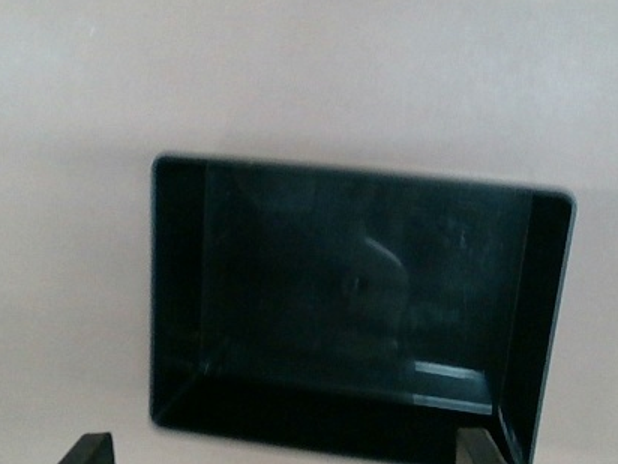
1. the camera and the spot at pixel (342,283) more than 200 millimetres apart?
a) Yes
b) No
a
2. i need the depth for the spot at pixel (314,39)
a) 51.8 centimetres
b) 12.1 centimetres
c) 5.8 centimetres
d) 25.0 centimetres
a
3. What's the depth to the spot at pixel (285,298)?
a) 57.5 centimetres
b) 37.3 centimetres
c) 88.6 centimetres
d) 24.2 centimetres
a
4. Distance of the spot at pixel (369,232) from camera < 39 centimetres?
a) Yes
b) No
b
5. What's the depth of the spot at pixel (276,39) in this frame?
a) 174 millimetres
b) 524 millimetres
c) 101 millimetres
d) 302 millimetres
b
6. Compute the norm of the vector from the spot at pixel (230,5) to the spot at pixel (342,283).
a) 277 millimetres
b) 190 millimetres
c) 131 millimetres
a
